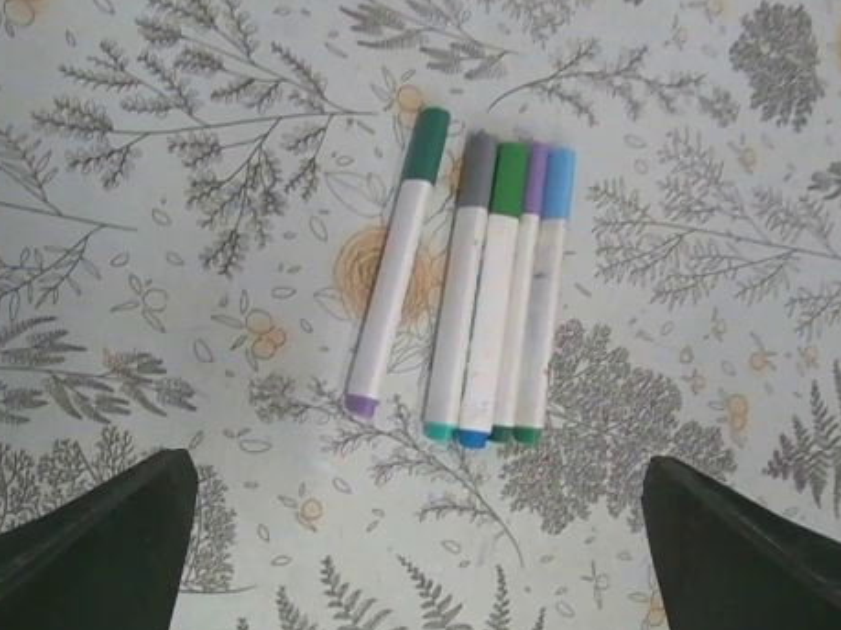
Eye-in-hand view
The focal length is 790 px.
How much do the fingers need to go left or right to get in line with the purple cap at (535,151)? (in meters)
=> 0.04 right
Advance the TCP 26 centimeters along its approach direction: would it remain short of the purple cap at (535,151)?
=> No.
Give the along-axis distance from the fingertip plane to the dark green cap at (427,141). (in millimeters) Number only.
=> 183
